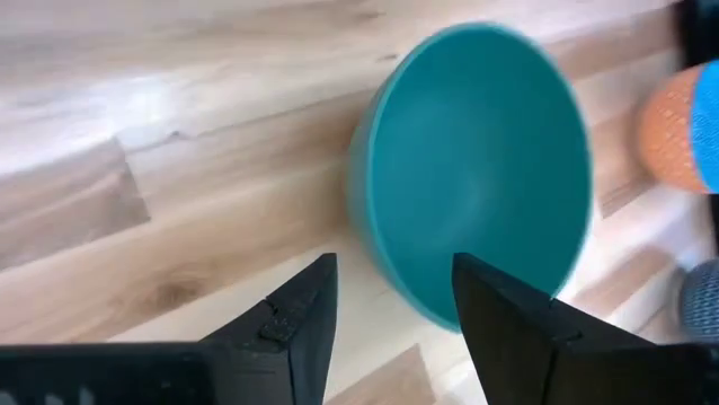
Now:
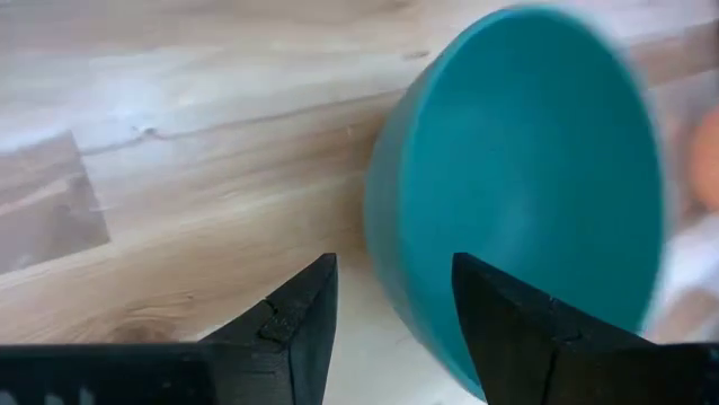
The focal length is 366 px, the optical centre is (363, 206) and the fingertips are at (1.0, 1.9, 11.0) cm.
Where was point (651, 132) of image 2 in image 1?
[581, 121]
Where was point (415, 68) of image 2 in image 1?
[385, 70]
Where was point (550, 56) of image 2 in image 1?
[490, 61]
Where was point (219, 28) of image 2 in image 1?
[224, 46]
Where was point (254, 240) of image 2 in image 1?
[261, 217]
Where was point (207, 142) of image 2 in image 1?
[220, 140]
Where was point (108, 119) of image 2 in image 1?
[143, 125]
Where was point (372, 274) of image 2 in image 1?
[355, 241]
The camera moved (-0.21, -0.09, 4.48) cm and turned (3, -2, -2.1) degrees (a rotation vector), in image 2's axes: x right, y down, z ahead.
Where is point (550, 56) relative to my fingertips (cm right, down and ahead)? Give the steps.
In image 1: (490, 61)
Lens distortion: small
Corrected for the turn = (490, 61) rotated by (-3, 2, 2.1) degrees = (507, 86)
Shift in x = 507 - 550 = -43 px
Pixels from centre = 507 - 363 = 144 px
Depth = (focal length × move right - pixels from centre × move ahead) / shift = (366 × (-0.21) - 144 × 4.48) / (-43) = (-76.86 - 645.12) / (-43) = -721.98 / (-43) = 16.8 cm
Right of the camera = (x - centre x) × depth / focal length = (550 - 363) × 16.8 / 366 = 8.6 cm
Down from the camera = (y - centre y) × depth / focal length = (56 - 206) × 16.8 / 366 = -6.9 cm
Offset = (right, down, depth) - fingertips = (8.6, -6.9, 16.8) - (1.0, 1.9, 11.0) = (7.6, -8.8, 5.8) cm
Would the fingertips close on that exact spot? no
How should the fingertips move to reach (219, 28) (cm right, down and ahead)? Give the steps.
In image 1: (224, 46)
Lens distortion: small
Corrected for the turn = (224, 46) rotated by (-3, 2, 2.1) degrees = (247, 66)
Shift in y = 66 - 28 = 38 px
Pixels from centre = 66 - 206 = -140 px
Depth = (focal length × move down - pixels from centre × move ahead) / shift = (366 × (-0.09) - (-140) × 4.48) / 38 = (-32.94 - (-627.2)) / 38 = 594.26 / 38 = 15.6 cm
Right of the camera = (x - centre x) × depth / focal length = (219 - 363) × 15.6 / 366 = -6.1 cm
Down from the camera = (y - centre y) × depth / focal length = (28 - 206) × 15.6 / 366 = -7.6 cm
Offset = (right, down, depth) - fingertips = (-6.1, -7.6, 15.6) - (1.0, 1.9, 11.0) = (-7.1, -9.5, 4.6) cm
Would the fingertips close on that exact spot? no
